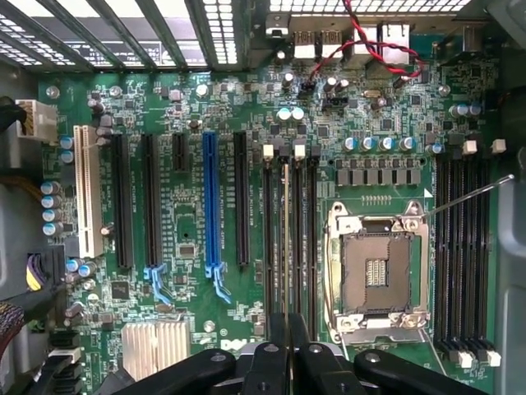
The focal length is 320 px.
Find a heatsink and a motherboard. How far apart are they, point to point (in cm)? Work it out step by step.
Heatsink: at (154, 346), depth ≈ 22.6 cm
Motherboard: at (214, 202), depth ≈ 22.0 cm
Offset across the image ≈ 11.0 cm
Depth offset = 22.6 - 22.0 = 0.6 cm
Total distance = √(offset across the image² + depth offset²) = √(11.0² + 0.6²) = 11.0 cm
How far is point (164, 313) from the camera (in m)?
0.23
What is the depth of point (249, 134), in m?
0.23
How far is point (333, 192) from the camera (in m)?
0.23
